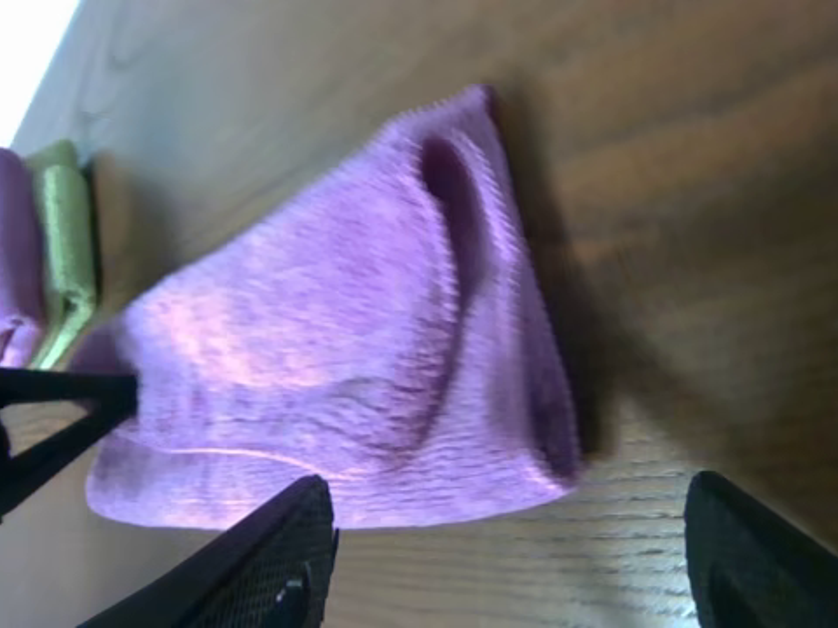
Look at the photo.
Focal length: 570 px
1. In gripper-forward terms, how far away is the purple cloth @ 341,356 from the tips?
6.7 cm
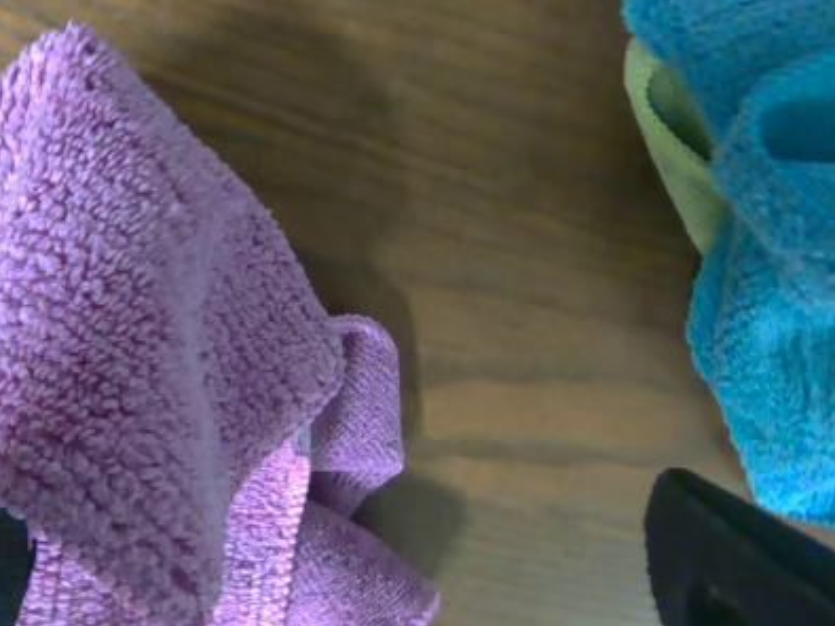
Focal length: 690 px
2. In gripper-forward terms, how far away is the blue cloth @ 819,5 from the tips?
10.0 cm
